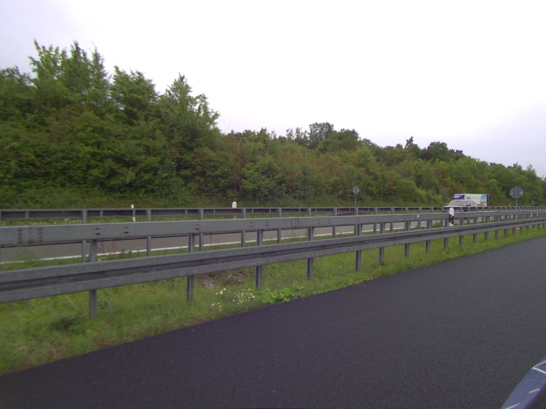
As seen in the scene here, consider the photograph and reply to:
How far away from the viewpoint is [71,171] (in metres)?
18.6

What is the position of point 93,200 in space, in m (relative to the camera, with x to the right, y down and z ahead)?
(-10.20, -0.23, 19.17)

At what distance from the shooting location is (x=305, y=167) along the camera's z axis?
103 ft

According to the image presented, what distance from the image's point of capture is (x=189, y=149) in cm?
2597

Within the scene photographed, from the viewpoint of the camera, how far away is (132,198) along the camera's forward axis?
21.0 m

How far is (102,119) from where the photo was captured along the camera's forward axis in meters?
21.1

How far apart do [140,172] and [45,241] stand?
18.6 meters

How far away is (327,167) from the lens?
37739 mm

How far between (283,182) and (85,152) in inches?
623

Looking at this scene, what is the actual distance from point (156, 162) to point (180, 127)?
3.60 meters

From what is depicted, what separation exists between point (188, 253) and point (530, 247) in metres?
11.0

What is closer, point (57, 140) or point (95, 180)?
point (57, 140)

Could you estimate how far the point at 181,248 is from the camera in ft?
29.6

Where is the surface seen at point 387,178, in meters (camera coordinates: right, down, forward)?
(13.31, -2.92, 39.43)

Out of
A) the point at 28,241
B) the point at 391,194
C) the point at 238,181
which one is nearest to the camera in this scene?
the point at 28,241

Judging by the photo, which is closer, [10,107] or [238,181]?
[10,107]

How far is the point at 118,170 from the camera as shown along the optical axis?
792 inches

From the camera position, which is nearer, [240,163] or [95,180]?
[95,180]

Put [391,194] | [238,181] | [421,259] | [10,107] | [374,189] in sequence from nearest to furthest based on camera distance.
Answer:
[421,259] < [10,107] < [238,181] < [374,189] < [391,194]

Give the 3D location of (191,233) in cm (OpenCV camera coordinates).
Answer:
(-121, 42, 501)

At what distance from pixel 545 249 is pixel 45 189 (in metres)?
22.2

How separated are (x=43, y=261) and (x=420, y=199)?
45.6 meters

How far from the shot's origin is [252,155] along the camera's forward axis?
27.9 m
